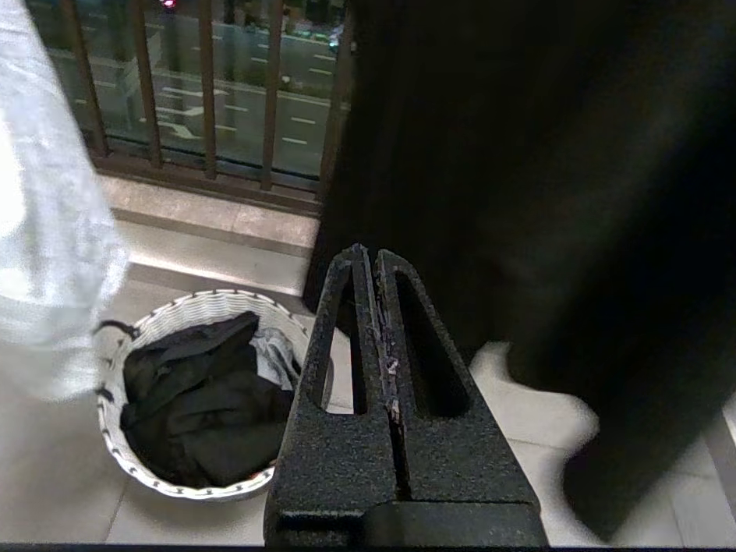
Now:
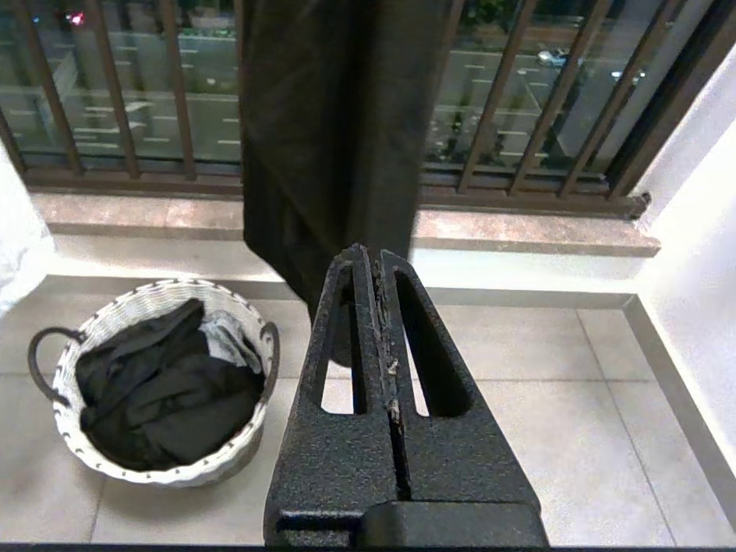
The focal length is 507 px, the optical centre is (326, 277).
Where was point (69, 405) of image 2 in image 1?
[112, 400]
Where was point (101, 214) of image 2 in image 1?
[172, 208]
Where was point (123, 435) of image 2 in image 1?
[160, 441]
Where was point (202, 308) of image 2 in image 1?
[256, 322]
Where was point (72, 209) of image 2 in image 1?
[145, 199]
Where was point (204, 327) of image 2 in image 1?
[255, 341]
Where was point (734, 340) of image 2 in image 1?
out of view
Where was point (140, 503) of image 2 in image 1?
[161, 505]
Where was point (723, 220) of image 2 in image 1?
out of view
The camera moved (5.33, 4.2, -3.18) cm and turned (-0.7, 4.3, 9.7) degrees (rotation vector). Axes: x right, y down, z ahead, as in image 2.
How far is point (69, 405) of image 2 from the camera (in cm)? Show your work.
Match in image 1: (112, 400)
Lens distortion: small
With the camera's turn undone = (112, 400) rotated by (0.7, -4.3, -9.7) degrees = (91, 436)
Parallax in y = 436 - 405 = 31 px
Pixels from centre = 436 - 277 = 159 px
Depth = (focal length * move down - pixels from centre * move ahead) / parallax = (507 * 4.2 - 159 * (-3.18)) / 31 = (2129.4 - (-505.62)) / 31 = 2635.02 / 31 = 85.0 cm
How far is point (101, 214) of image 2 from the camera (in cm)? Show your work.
Match in image 1: (172, 208)
Lens distortion: small
With the camera's turn undone = (172, 208) rotated by (0.7, -4.3, -9.7) degrees = (119, 231)
Parallax in x = 119 - 101 = 18 px
Pixels from centre = 119 - 326 = -207 px
Depth = (focal length * move right - pixels from centre * move ahead) / parallax = (507 * 5.33 - (-207) * (-3.18)) / 18 = (2702.31 - 658.26) / 18 = 2044.05 / 18 = 113.6 cm
